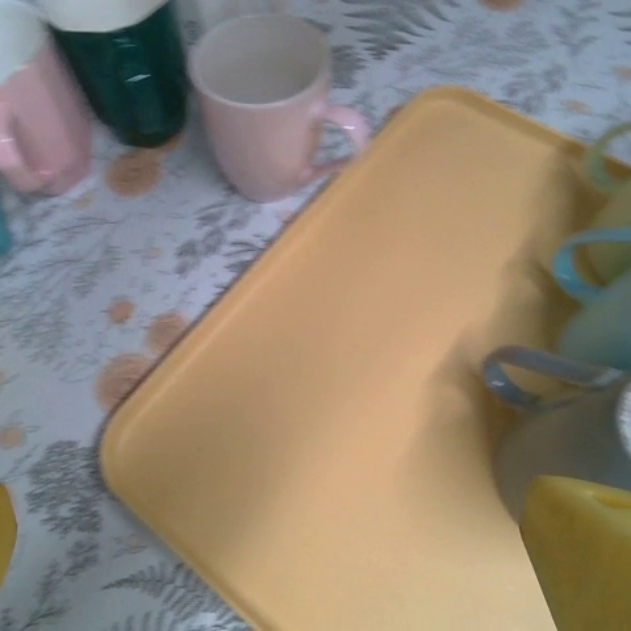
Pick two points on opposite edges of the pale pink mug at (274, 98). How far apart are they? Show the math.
True span ≈ 8.3 cm
Edges: (205, 131), (330, 73)
Apparent span = √((330 − 205)² + (131 − 73)²) = 138 px
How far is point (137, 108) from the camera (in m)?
0.35
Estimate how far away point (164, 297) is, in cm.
34.8
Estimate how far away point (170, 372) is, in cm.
31.4
